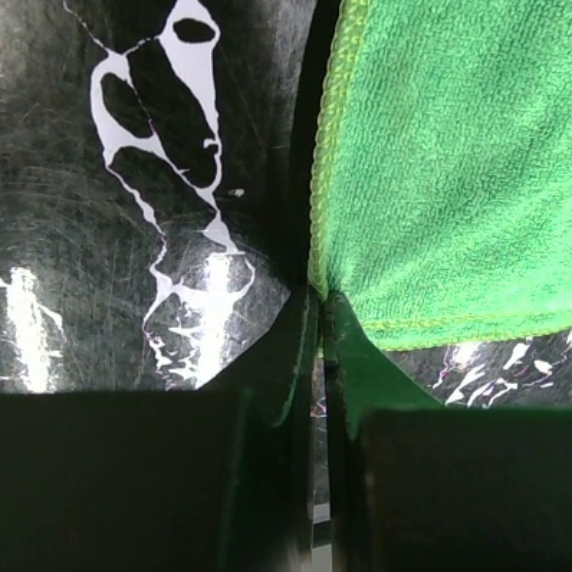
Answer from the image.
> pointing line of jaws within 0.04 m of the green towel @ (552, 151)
No.
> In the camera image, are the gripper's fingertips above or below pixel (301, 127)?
In the camera image, the gripper's fingertips are below pixel (301, 127).
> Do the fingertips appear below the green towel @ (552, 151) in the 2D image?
Yes.
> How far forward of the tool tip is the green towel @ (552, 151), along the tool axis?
About 2.6 cm along the axis.
